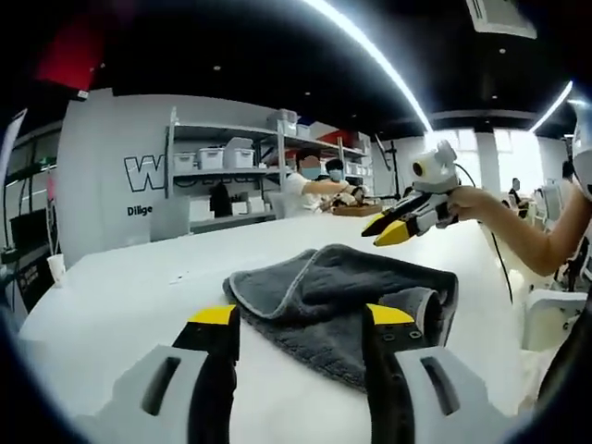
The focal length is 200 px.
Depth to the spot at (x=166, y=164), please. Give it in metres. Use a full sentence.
The spot at (x=166, y=164) appears at a camera distance of 2.08 m.

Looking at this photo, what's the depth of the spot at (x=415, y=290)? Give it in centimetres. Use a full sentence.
Measured from the camera, the spot at (x=415, y=290) is 18 cm away.

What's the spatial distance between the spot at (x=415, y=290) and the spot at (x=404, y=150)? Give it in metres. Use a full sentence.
Taking depth into account, the spot at (x=415, y=290) and the spot at (x=404, y=150) are 6.23 m apart.

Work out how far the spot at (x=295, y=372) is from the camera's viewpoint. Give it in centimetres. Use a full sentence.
Seen from the camera, the spot at (x=295, y=372) lies at a depth of 15 cm.

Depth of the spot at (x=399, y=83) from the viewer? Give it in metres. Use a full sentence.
Along the camera's viewing axis, the spot at (x=399, y=83) is 2.14 m out.

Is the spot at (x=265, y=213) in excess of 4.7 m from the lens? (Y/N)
N

